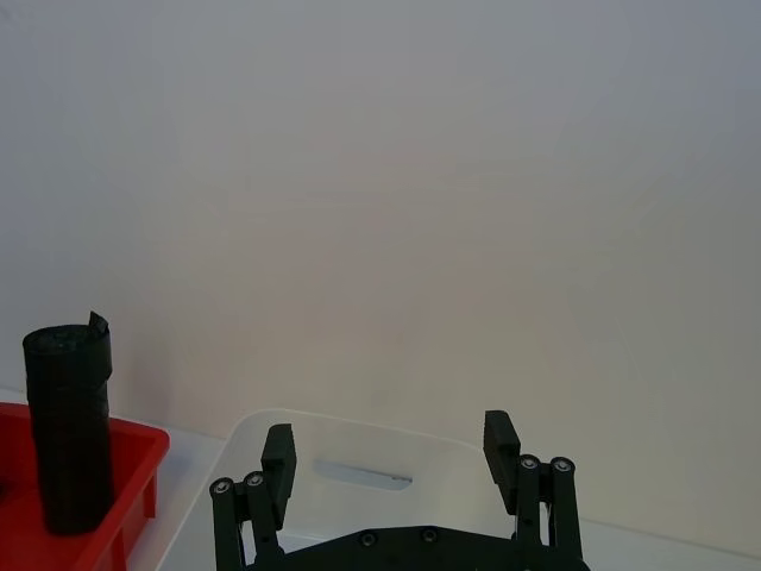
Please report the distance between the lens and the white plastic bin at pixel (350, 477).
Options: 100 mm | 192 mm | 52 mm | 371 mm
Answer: 371 mm
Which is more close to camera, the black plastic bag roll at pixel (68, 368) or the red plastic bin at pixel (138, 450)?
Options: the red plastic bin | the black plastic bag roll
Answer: the black plastic bag roll
